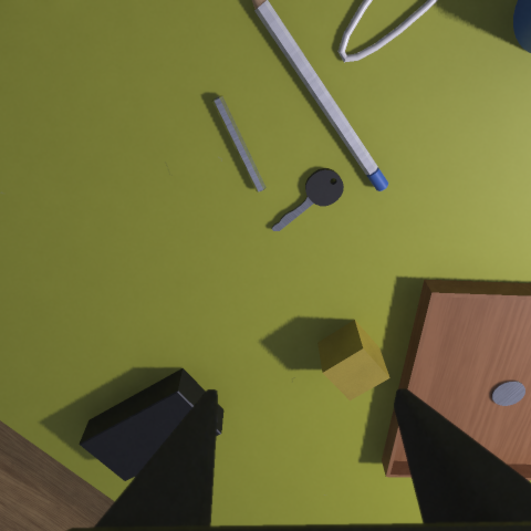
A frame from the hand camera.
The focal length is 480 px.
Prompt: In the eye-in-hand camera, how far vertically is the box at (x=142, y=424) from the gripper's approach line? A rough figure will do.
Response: down 0.18m

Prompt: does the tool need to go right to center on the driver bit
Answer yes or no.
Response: no

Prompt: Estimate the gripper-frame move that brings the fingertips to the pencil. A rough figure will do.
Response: right 0.02m; up 0.05m; forward 0.18m

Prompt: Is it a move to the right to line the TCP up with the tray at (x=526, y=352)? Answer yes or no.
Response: yes

